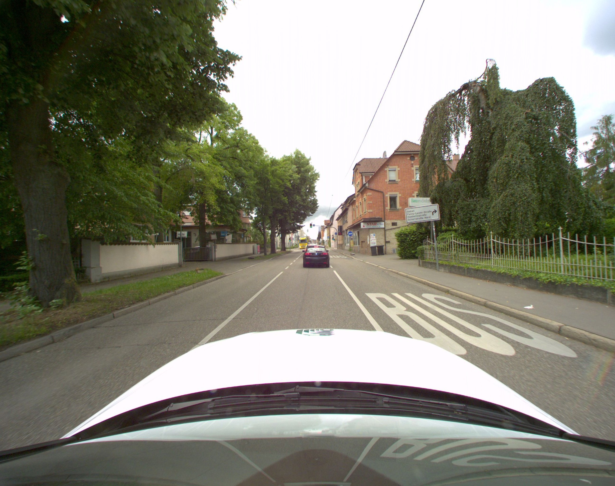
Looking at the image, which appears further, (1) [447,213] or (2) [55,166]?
(1) [447,213]

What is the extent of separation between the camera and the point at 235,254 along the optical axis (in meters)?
28.7

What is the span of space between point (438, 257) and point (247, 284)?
30.6ft

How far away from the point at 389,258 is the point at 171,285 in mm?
16151

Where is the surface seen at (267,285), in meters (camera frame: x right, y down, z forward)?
(-1.65, 1.62, 8.65)

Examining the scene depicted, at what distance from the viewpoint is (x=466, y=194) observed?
46.9 feet

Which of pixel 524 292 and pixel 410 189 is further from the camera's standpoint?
pixel 410 189

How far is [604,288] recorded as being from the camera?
15.8 ft

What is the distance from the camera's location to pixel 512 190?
934 centimetres

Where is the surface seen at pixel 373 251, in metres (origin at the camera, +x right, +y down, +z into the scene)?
(6.47, 1.05, 24.27)

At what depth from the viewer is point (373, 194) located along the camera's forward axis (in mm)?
25330

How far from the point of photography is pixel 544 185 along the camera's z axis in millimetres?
9840

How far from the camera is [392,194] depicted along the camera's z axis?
2533 centimetres

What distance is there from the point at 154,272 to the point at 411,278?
44.7 feet

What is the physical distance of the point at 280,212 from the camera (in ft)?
110

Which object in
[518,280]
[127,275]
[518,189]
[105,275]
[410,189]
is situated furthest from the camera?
[410,189]

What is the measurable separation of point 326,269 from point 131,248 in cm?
1068

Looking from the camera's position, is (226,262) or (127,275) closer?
(127,275)

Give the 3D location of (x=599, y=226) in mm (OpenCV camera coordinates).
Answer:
(12731, -668, 10166)

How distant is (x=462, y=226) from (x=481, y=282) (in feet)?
21.5

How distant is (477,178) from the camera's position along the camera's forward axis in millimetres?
13332

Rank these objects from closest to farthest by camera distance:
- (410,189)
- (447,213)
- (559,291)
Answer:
(559,291)
(447,213)
(410,189)

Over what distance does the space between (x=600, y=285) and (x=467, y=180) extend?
481 inches
